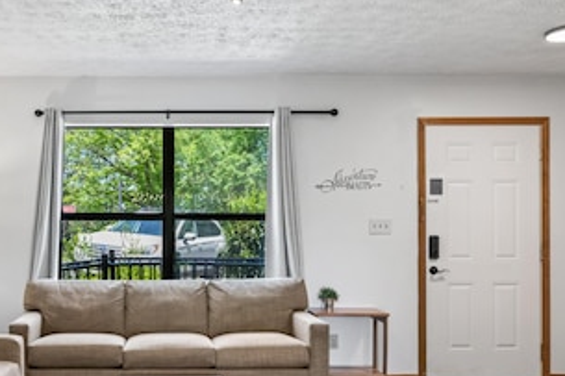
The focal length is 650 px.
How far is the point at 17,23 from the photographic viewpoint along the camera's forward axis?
12.7 ft

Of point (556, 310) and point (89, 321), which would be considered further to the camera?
point (556, 310)

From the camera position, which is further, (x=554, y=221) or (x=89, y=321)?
(x=554, y=221)

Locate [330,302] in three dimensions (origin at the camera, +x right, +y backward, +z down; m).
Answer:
(0.35, -5.11, 0.89)

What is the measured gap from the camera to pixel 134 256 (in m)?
5.32

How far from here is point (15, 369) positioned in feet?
11.1

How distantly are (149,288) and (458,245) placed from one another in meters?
2.54

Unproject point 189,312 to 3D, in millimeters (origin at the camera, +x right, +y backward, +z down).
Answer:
(-682, -4704, 911)

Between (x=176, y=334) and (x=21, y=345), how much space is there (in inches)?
49.6

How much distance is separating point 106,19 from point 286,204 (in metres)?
2.10

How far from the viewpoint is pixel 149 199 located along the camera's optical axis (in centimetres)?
537

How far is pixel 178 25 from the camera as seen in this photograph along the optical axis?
407 cm

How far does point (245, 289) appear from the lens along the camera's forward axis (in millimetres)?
4831

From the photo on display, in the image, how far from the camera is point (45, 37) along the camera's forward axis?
4.18 meters

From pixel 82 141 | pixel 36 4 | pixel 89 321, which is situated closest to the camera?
pixel 36 4

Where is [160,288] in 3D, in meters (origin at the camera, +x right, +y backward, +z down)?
(-0.92, -4.77, 0.75)

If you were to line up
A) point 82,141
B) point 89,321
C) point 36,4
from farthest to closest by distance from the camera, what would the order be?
point 82,141 → point 89,321 → point 36,4

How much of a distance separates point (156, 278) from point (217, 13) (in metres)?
2.35

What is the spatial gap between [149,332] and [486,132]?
3163mm

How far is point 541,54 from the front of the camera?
5.15 m

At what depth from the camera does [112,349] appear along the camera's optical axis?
4.04 metres

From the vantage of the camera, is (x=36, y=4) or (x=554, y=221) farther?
(x=554, y=221)

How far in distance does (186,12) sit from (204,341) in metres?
2.11
